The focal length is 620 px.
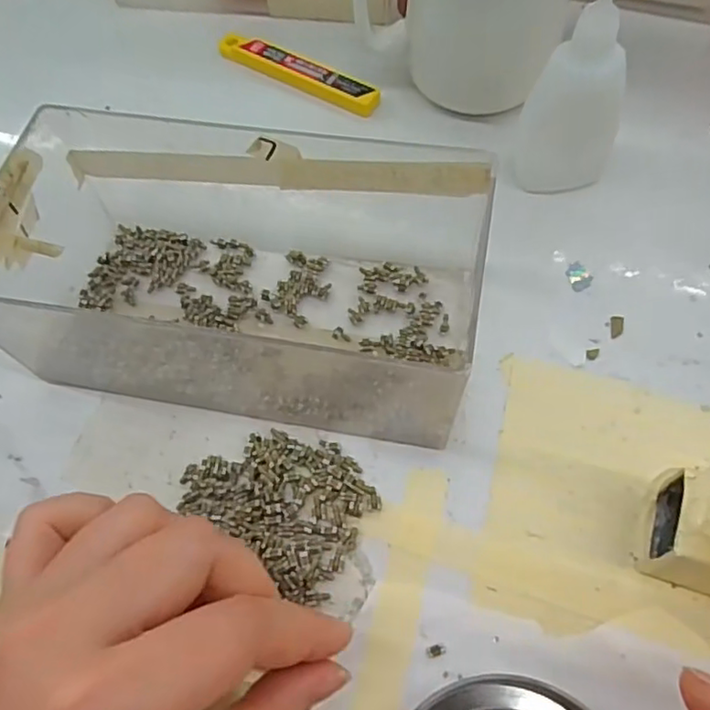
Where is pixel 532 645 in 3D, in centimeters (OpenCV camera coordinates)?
(5.9, 9.7, 20.6)

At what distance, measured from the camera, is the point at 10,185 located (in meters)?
0.227

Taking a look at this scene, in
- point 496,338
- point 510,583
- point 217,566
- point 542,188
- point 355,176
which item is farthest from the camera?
point 542,188

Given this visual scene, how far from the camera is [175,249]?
287 millimetres

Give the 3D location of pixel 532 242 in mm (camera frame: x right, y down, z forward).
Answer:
(82, -52, 285)

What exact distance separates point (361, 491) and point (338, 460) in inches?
0.59

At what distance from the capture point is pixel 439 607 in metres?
0.214

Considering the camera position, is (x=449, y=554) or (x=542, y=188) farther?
(x=542, y=188)

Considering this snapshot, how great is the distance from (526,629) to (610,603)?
1.19 inches

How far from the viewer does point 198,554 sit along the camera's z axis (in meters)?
0.163

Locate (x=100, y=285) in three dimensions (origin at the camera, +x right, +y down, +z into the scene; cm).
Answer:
(-11.5, -3.2, 28.0)

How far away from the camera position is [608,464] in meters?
0.234

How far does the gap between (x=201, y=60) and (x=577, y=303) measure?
26.0 cm

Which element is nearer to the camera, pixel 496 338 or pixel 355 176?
pixel 355 176

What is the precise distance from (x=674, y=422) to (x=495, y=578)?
0.094 metres

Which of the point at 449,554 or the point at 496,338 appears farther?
the point at 496,338

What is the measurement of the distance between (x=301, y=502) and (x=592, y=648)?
110 mm

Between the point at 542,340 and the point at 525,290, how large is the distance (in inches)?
1.01

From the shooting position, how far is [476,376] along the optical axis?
0.835 ft

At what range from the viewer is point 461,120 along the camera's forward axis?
1.048 feet

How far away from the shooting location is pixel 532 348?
0.852 feet

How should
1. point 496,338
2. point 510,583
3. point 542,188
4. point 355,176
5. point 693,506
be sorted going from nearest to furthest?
point 693,506 → point 510,583 → point 355,176 → point 496,338 → point 542,188

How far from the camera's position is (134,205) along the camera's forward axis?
0.936 feet
